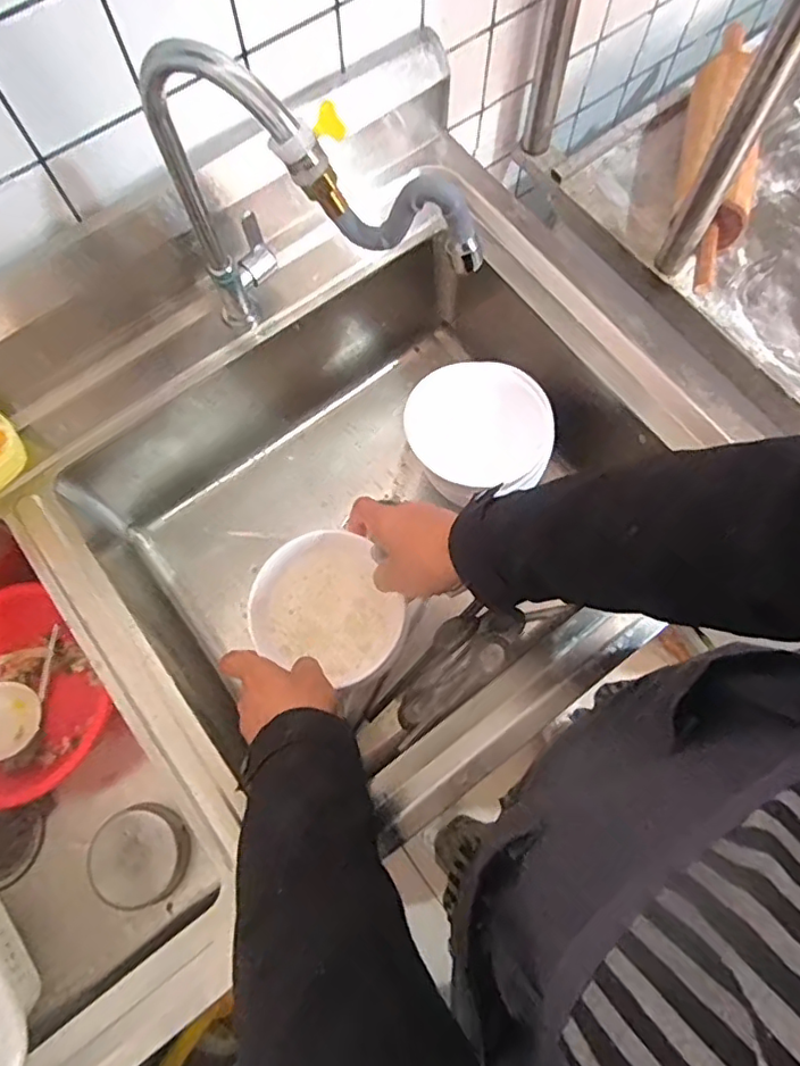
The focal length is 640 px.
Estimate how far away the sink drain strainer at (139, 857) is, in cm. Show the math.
Edge pixels: (140, 803), (140, 910)
True size: about 11.5 cm
Apparent size = 910 - 803 = 107 px
Depth = focal length * true size / apparent size = 640 * 11.5 / 107 = 68.8 cm
